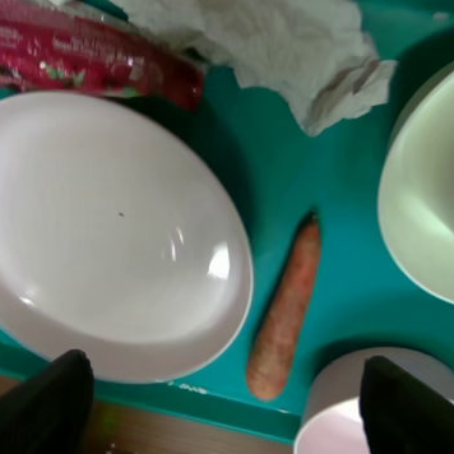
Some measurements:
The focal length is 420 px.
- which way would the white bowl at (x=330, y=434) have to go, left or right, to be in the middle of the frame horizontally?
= left
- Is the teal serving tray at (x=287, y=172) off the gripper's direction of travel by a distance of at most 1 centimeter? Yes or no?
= No.
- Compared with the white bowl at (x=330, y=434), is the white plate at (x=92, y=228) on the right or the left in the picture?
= left
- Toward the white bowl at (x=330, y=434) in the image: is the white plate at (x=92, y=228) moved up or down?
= down
